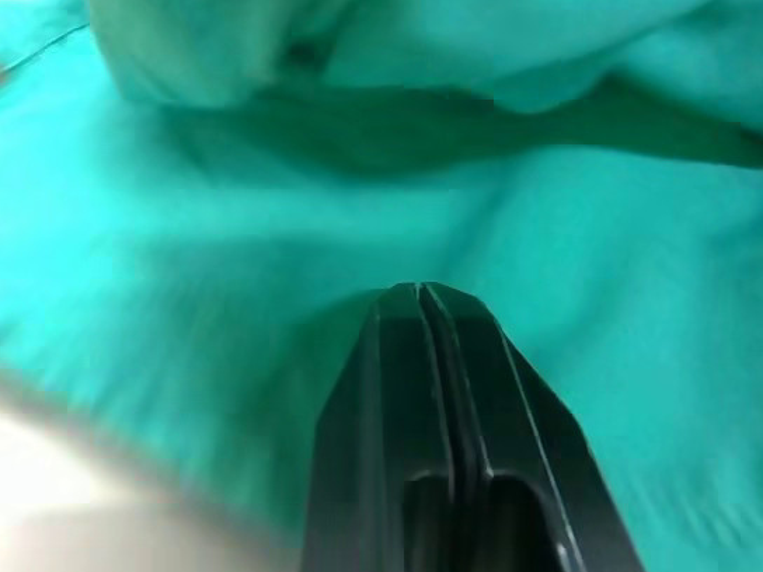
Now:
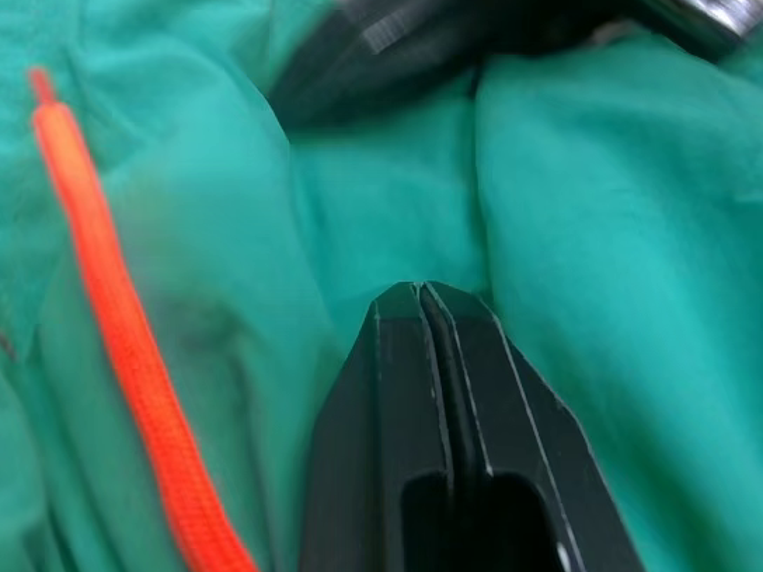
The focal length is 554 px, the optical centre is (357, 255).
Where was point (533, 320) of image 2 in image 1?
[751, 298]
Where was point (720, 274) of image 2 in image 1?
out of view
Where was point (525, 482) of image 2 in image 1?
on the gripper
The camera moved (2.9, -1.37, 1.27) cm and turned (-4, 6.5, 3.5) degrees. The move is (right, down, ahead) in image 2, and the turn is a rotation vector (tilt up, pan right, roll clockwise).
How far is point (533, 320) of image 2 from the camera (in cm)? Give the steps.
Same point in image 1: (751, 298)
Lens distortion: too large to triangulate
Depth ≈ 8.9 cm
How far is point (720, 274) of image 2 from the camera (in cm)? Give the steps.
Same point in image 1: out of view, so can't triangulate
Depth ≈ 9.2 cm
